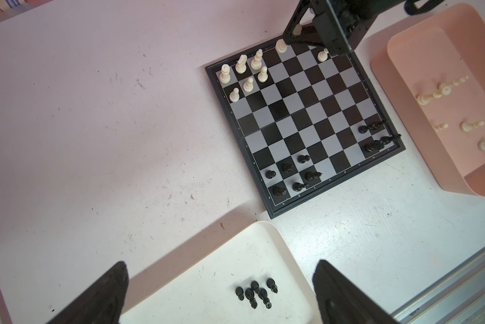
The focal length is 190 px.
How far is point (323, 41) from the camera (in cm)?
19.4
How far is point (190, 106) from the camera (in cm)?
32.4
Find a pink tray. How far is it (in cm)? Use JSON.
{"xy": [438, 52], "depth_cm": 35.4}
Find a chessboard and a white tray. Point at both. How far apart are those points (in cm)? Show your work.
Chessboard: pixel (303, 113), depth ≈ 30.8 cm
White tray: pixel (196, 307), depth ≈ 28.2 cm
Difference across the image ≈ 32.5 cm
Depth difference = 30.8 - 28.2 = 2.6 cm
Straight-line distance = √(difference across the image² + depth difference²) = √(32.5² + 2.6²) = 32.6 cm
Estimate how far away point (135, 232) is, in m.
0.295
